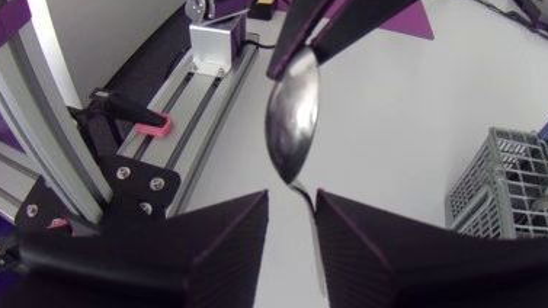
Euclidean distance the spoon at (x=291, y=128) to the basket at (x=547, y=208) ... 10in
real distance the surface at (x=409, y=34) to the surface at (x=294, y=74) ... 24in
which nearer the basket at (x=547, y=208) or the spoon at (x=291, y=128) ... the spoon
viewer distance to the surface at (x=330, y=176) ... 15in
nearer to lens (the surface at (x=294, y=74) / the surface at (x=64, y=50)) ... the surface at (x=294, y=74)
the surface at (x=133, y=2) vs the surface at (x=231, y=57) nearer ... the surface at (x=231, y=57)
